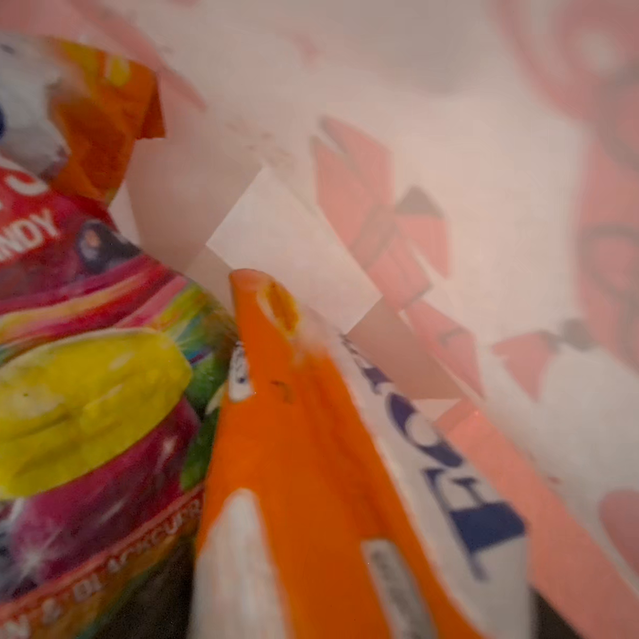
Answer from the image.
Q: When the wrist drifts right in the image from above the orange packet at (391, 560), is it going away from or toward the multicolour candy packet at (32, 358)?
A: Away from.
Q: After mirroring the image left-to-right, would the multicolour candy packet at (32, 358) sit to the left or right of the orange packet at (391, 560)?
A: Right.
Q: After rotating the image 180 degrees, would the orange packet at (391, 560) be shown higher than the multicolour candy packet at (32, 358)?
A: Yes.
